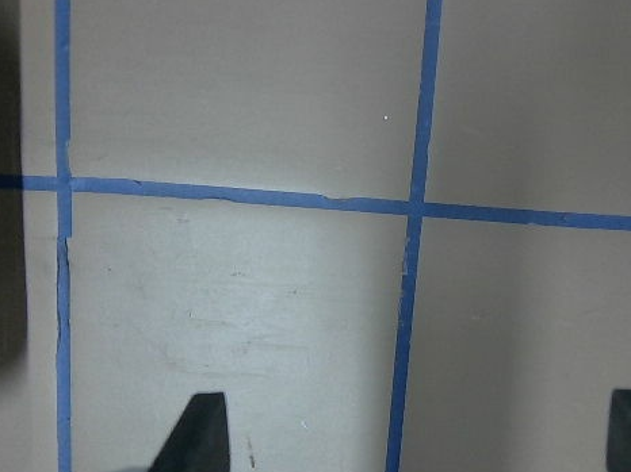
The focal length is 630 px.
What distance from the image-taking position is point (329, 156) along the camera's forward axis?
0.43 m

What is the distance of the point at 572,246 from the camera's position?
42.3 cm

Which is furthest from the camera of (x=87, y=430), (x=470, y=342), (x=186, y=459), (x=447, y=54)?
(x=87, y=430)

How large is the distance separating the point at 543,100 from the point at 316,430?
28.2 cm

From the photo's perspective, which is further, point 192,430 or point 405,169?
point 405,169

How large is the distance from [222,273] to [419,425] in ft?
0.59

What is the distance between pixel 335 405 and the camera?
458 millimetres

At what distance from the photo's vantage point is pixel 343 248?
1.446ft

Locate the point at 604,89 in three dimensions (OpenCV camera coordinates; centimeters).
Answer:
(19.0, -9.7, 40.6)

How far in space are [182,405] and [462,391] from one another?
0.669 ft

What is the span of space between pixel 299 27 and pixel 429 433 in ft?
0.98

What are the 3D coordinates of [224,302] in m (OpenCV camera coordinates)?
(-0.064, 0.047, 0.455)

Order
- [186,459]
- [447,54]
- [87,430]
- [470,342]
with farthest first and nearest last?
[87,430] > [470,342] > [447,54] > [186,459]

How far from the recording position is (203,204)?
446 millimetres

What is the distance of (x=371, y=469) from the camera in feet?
1.52

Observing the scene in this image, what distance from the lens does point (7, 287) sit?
46.9 cm

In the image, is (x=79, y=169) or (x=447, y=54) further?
(x=79, y=169)

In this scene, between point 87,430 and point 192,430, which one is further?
point 87,430

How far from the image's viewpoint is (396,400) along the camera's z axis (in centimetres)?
45.3

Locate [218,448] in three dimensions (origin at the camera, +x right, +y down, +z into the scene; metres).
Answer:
(-0.021, 0.046, 0.138)

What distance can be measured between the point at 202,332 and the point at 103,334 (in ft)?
0.23

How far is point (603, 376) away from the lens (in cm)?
43.2

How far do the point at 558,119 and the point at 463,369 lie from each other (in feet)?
0.61
